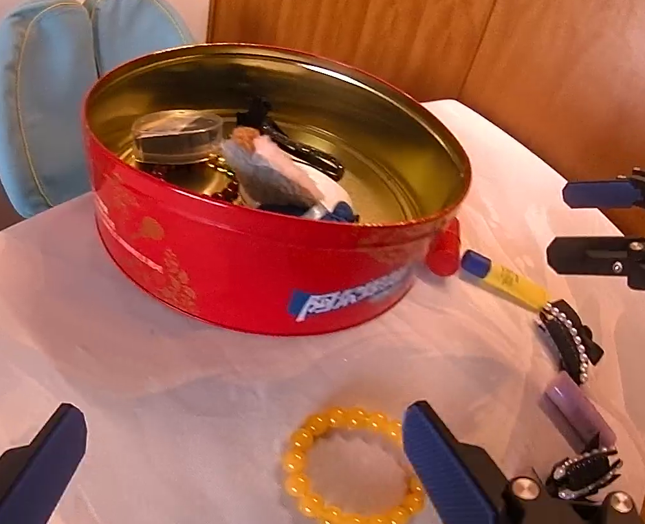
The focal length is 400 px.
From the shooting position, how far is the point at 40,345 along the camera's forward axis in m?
0.175

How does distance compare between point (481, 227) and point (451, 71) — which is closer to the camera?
point (481, 227)

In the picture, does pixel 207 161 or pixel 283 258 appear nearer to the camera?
pixel 283 258

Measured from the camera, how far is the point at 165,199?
16.4 centimetres

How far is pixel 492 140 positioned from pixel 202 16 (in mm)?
873

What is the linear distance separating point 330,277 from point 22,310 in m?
0.181

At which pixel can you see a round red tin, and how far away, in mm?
(246, 268), 184 mm

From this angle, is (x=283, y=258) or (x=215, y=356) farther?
(x=215, y=356)

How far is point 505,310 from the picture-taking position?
30.0 cm

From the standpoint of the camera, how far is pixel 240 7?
88.5cm

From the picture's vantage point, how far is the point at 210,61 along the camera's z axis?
324 mm

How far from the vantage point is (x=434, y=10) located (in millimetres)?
603

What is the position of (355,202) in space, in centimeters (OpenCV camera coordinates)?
(2.9, -5.0, 33.4)

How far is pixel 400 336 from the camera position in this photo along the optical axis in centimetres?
25.0

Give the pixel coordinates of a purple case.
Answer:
[577,411]

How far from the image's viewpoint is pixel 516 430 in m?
0.225

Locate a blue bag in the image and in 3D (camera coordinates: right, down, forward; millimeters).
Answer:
(52, 93), at (-397, -276, 467)

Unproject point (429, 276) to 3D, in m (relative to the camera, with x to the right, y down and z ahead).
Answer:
(0.083, 0.010, 0.298)

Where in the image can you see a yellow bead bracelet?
(351, 468)

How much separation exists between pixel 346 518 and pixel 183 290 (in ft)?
0.473

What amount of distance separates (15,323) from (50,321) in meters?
0.023
